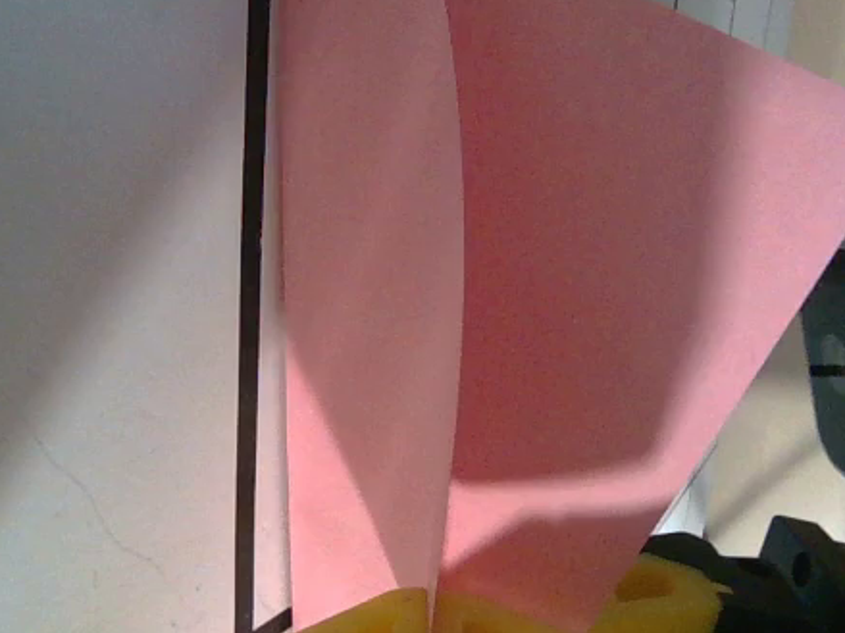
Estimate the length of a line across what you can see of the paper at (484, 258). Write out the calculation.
True size ≈ 7.3 cm
Edges: (285, 256), (824, 262)
Size in pixels = √((824 - 285)² + (262 - 256)²) = 539 px
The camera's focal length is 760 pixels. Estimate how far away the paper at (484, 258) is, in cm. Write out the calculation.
Distance = focal length · true size / size in pixels = 760 · 7.3 / 539 = 10.3 cm
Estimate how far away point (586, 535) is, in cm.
11.4
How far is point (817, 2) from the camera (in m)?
0.53
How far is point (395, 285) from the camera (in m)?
0.11
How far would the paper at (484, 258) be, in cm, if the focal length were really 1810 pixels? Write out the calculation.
Distance = focal length · true size / size in pixels = 1810 · 7.3 / 539 = 24.5 cm
